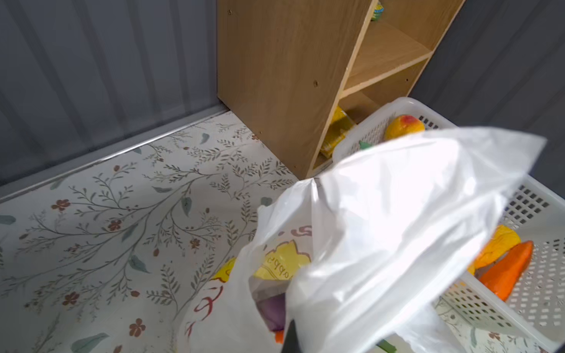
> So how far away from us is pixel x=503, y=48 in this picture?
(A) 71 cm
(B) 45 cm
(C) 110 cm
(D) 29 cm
(B) 45 cm
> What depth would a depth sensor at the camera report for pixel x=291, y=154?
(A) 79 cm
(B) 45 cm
(B) 45 cm
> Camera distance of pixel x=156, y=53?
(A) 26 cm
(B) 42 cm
(B) 42 cm
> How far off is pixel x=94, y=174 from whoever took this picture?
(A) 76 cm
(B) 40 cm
(B) 40 cm
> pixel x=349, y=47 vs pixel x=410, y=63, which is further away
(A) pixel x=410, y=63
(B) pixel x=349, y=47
(A) pixel x=410, y=63
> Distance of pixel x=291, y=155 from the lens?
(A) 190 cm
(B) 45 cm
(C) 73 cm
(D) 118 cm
(B) 45 cm
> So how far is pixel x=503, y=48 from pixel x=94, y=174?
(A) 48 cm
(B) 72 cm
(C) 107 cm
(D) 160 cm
(B) 72 cm
